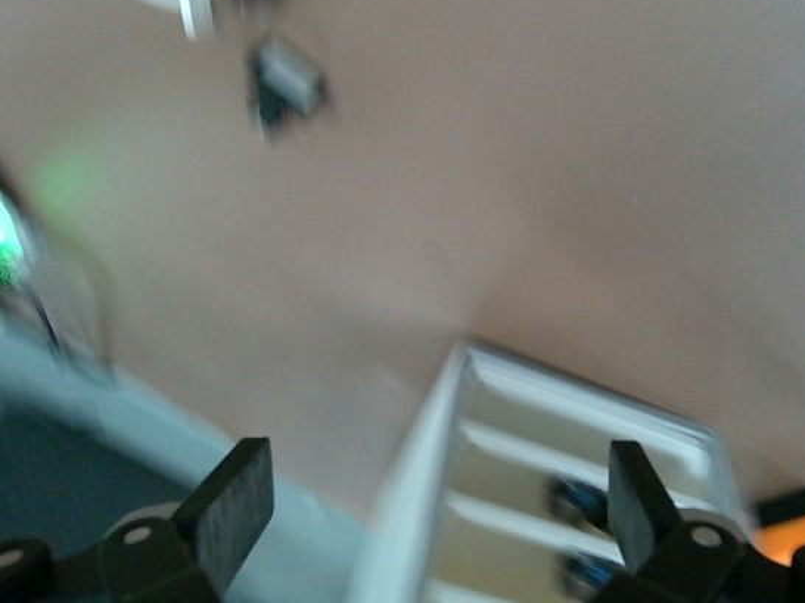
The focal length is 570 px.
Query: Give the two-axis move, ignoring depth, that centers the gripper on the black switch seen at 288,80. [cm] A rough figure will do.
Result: left: 12 centimetres / up: 16 centimetres
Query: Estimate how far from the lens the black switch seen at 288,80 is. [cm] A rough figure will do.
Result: ~39 centimetres
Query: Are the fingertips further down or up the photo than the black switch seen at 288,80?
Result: down
